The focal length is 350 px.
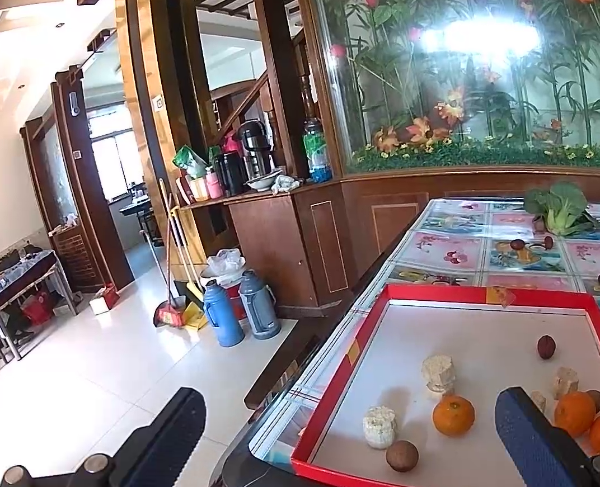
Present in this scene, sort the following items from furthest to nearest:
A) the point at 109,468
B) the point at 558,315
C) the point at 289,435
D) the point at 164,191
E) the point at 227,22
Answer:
1. the point at 227,22
2. the point at 164,191
3. the point at 558,315
4. the point at 289,435
5. the point at 109,468

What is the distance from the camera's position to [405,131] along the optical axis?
1.465 metres

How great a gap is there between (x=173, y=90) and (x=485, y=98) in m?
1.769

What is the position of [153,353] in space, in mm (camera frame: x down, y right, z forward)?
(643, -937, 1935)

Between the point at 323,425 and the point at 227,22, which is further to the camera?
the point at 227,22

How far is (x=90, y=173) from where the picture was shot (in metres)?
3.090

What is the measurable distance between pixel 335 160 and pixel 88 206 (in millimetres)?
2769

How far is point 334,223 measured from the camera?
1705mm

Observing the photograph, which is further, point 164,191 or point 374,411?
point 164,191

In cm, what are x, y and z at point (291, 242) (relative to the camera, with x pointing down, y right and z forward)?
(-0.6, -4.1, 172.5)

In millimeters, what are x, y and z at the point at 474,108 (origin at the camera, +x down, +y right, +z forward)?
(-626, 735, 1294)

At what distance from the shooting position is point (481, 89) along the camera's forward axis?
124.7cm

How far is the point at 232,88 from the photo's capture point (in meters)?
5.166

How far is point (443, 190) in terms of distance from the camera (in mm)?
1408

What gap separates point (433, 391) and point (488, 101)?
1.439 m

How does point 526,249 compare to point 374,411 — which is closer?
point 374,411

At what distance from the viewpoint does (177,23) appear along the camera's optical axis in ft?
6.210

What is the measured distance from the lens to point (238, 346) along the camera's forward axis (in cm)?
179.2

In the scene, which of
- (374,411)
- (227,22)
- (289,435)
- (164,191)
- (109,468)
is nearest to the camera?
(109,468)

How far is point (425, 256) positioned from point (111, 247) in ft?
11.632

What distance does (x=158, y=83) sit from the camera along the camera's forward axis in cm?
186.9

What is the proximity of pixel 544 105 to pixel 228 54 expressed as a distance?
187.38 inches
